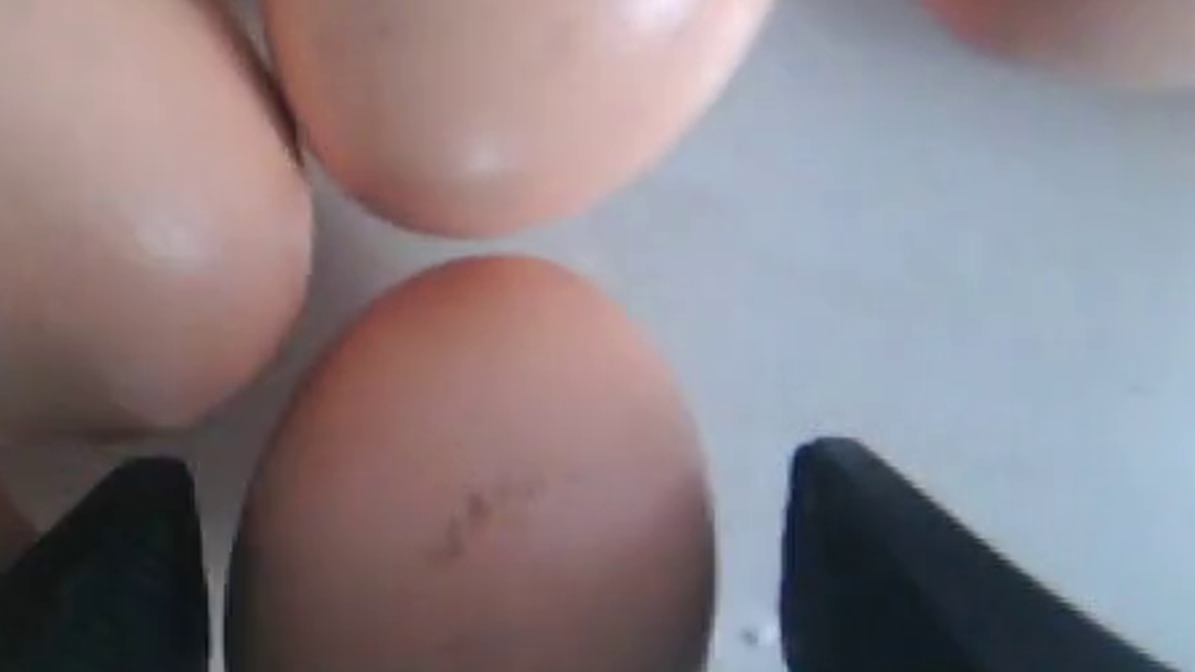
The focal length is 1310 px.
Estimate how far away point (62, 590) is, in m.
0.092
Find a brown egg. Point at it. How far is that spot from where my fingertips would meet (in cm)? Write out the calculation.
Where the fingertips would meet: pixel (490, 549), depth ≈ 12.0 cm
Brown egg: pixel (473, 585), depth ≈ 9.8 cm
Forward = object depth - fingertip depth = 9.8 - 12.0 = -2.2 cm
Right of the fingertips ≈ -0.2 cm
Down from the fingertips ≈ -0.3 cm
Total distance = √(forward² + right² + down²) = √((-2.2)² + (-0.2)² + (-0.3)²) = 2.2 cm
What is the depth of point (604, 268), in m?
0.144
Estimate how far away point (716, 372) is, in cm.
14.7
